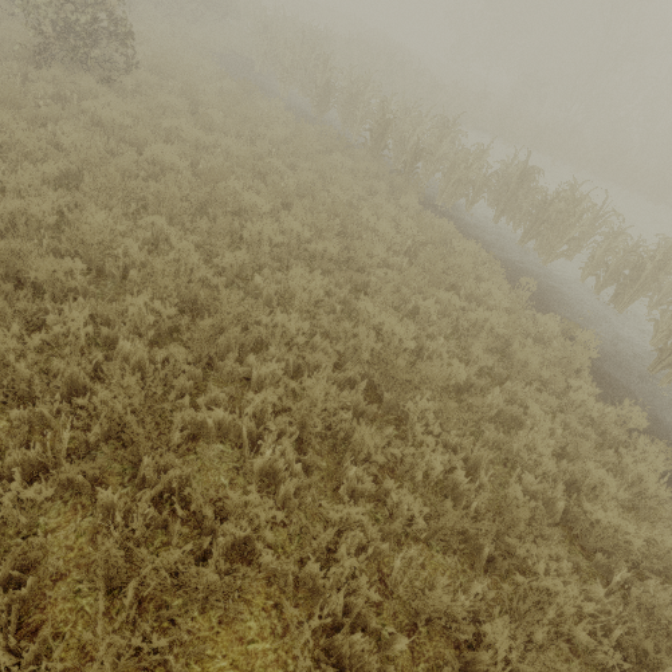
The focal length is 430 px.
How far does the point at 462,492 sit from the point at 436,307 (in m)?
3.11

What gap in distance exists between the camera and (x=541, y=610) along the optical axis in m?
3.85

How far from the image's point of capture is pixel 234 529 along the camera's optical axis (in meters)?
3.53

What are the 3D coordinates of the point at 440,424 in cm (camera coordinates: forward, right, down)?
(516, 125, 104)

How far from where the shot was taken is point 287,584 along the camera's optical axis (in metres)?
3.65

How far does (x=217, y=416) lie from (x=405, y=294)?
4032mm

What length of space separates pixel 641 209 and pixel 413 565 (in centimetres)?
2381

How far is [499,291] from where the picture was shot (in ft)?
25.6

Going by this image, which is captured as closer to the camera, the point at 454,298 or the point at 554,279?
the point at 454,298

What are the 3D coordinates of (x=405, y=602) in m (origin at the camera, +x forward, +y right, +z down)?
(3.61, 0.57, 2.15)

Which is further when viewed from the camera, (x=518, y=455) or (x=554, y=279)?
(x=554, y=279)

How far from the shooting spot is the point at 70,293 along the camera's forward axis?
16.3 ft

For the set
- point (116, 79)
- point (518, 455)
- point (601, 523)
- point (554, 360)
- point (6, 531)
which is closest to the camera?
point (6, 531)

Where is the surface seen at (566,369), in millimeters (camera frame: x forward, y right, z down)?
(7027, 3801, 537)

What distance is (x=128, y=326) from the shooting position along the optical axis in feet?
15.8

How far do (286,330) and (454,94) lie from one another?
22.7 meters

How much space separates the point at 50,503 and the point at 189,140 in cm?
739

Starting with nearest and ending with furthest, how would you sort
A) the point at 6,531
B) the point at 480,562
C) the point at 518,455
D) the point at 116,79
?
the point at 6,531 → the point at 480,562 → the point at 518,455 → the point at 116,79

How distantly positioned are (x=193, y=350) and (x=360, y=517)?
250 centimetres

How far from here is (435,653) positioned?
3627mm

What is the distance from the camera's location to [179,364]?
464 centimetres

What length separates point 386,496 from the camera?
14.6ft
